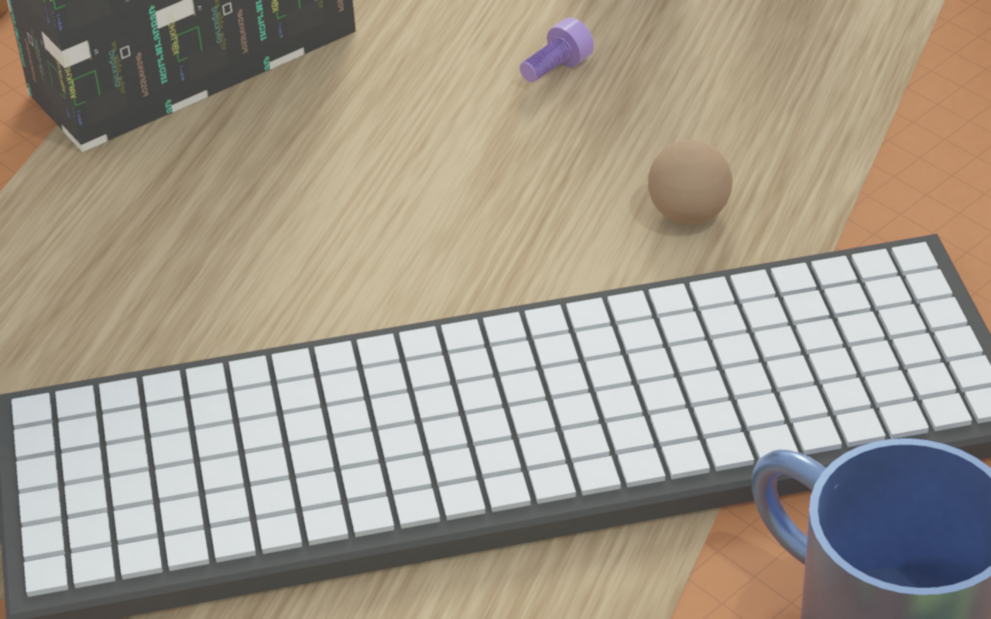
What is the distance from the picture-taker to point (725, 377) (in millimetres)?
995

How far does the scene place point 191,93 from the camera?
1167 mm

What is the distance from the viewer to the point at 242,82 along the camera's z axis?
3.884 ft

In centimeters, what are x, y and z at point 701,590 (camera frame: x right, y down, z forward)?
(8.3, 11.4, 92.8)

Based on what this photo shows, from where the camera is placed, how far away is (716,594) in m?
0.926

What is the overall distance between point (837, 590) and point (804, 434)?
0.130m

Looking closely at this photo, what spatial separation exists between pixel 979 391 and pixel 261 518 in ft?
1.011

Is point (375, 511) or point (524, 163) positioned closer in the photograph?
point (375, 511)

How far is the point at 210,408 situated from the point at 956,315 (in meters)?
0.329

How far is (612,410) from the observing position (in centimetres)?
97.9

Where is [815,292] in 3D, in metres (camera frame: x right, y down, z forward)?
(0.143, -0.008, 1.027)

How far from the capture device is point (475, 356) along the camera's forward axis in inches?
39.61

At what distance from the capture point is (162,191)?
112.3 centimetres

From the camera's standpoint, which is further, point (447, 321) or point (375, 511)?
point (447, 321)

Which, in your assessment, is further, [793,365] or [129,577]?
[793,365]

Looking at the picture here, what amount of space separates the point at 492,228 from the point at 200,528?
231 millimetres

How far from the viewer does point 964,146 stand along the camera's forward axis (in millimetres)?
1124
